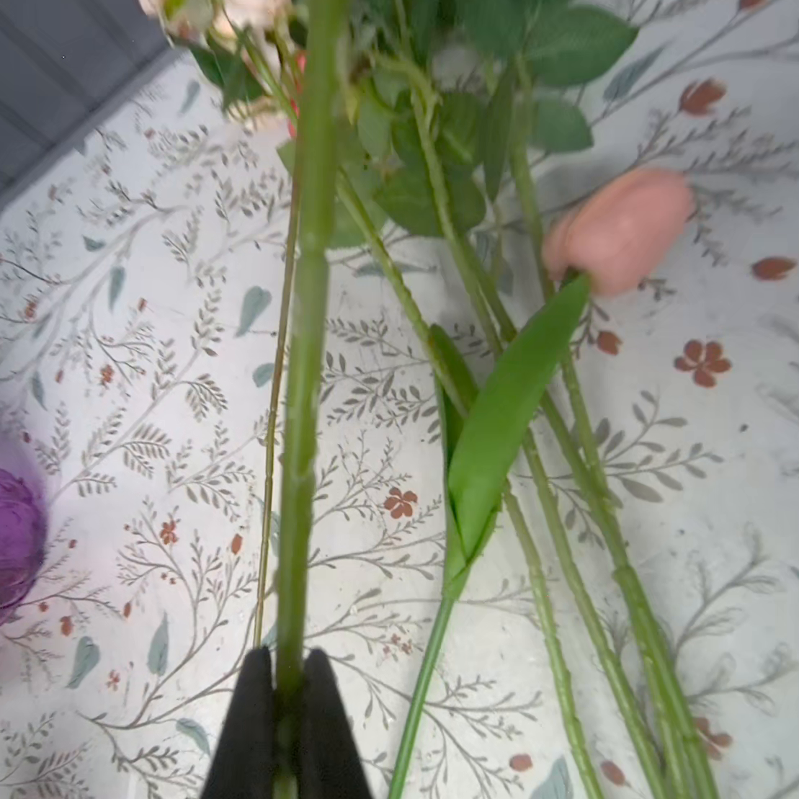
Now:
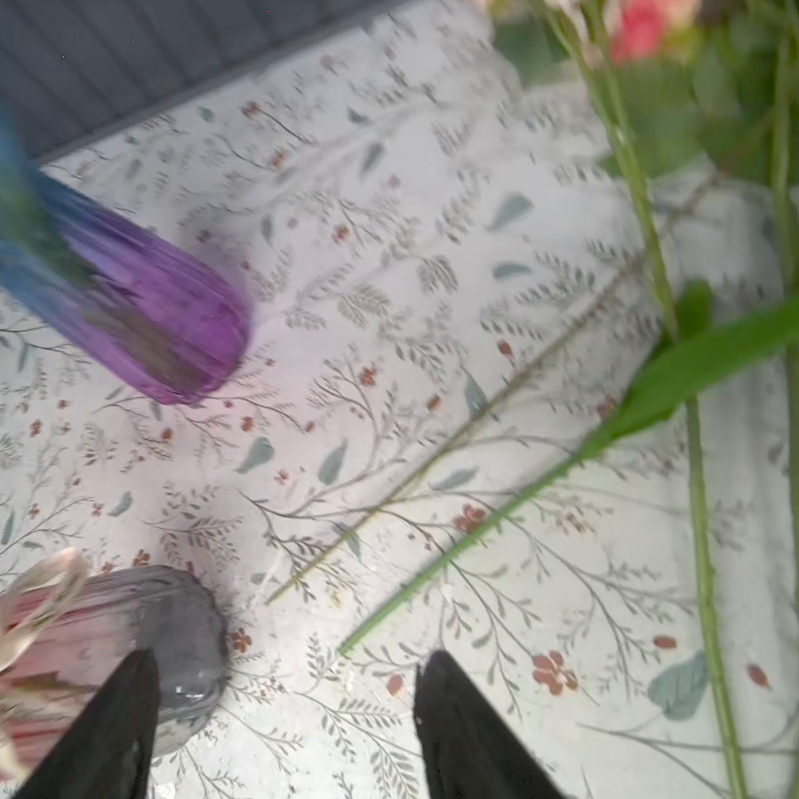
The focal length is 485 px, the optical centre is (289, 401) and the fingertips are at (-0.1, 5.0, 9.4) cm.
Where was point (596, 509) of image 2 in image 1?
[415, 622]
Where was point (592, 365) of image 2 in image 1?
[368, 457]
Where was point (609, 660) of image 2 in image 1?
out of view
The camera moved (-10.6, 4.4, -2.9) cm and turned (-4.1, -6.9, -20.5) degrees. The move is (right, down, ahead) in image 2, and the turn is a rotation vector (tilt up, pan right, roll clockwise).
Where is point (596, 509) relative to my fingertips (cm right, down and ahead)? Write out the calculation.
Match in image 1: (415, 622)
Lens distortion: small
With the camera's turn undone = (415, 622) rotated by (4.1, 6.9, 20.5) degrees = (393, 627)
Disparity in x = 393 - 596 = -203 px
Pixels from centre = 393 - 289 = 104 px
Depth = (focal length · move right - pixels from centre · move ahead) / disparity = (485 · (-10.6) - 104 · (-2.9)) / (-203) = (-5141 - (-301.6)) / (-203) = -4839.4 / (-203) = 23.8 cm
Right of the camera ≈ 15.1 cm
Down from the camera ≈ 4.9 cm
From the fingertips = (right, down, depth) - fingertips = (15.1, 4.9, 23.8) - (-0.1, 5.0, 9.4) = (15.2, -0.1, 14.4) cm
Would closing now pinch that exact spot? no
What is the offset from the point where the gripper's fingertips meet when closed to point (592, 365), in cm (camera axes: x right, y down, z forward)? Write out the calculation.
Match in image 1: (368, 457)
Lens distortion: small
With the camera's turn undone = (368, 457) rotated by (4.1, 6.9, 20.5) degrees = (408, 459)
Disparity in x = 408 - 592 = -184 px
Pixels from centre = 408 - 289 = 119 px
Depth = (focal length · move right - pixels from centre · move ahead) / disparity = (485 · (-10.6) - 119 · (-2.9)) / (-184) = (-5141 - (-345.1)) / (-184) = -4795.9 / (-184) = 26.1 cm
Right of the camera ≈ 16.4 cm
Down from the camera ≈ -1.8 cm
From the fingertips = (right, down, depth) - fingertips = (16.4, -1.8, 26.1) - (-0.1, 5.0, 9.4) = (16.5, -6.8, 16.7) cm
Would closing now pinch that exact spot? no
